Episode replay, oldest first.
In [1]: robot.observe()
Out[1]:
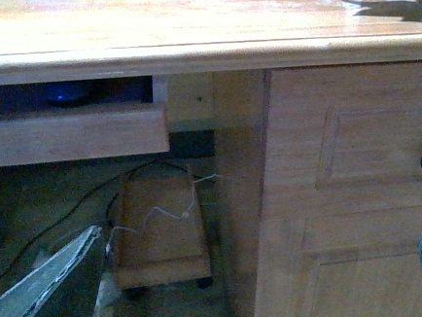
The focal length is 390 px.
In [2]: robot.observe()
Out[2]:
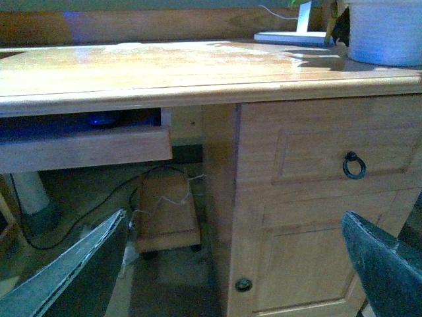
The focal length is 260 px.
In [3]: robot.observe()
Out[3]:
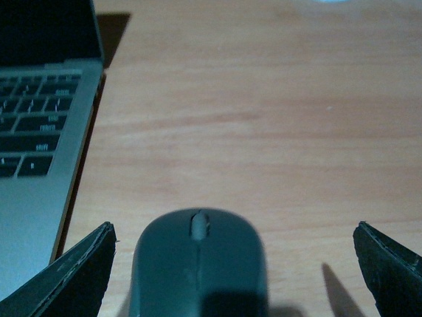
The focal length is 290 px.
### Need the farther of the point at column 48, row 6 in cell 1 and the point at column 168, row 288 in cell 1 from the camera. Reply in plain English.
The point at column 168, row 288 in cell 1 lies farther out.

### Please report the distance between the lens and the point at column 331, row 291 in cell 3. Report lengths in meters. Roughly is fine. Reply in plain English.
The depth is 0.14 m.

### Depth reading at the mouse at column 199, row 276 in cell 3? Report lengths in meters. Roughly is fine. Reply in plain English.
I'd say 0.10 m.

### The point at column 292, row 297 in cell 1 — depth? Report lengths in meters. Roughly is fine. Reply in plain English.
It's about 0.56 m away.

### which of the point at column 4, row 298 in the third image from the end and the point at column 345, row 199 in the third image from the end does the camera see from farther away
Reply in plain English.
The point at column 345, row 199 in the third image from the end is further away.

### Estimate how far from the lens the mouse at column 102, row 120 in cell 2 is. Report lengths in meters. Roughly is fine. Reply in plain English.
0.36 m, roughly.

